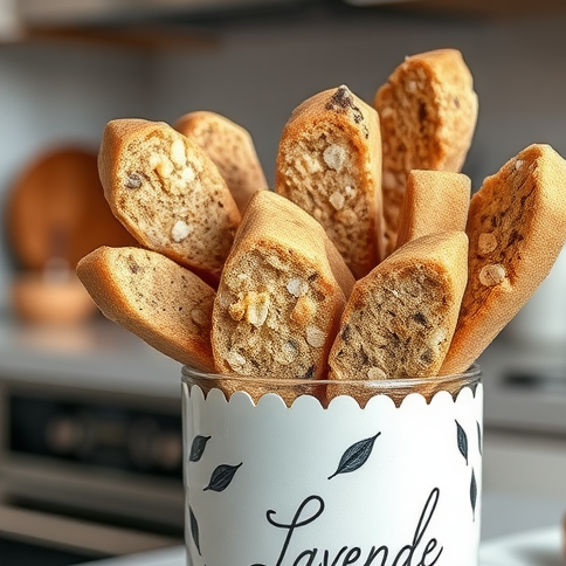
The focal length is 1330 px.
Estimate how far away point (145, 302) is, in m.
0.57
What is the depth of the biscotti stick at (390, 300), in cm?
52.5
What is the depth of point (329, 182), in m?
0.58
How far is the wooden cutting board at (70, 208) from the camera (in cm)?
289.1
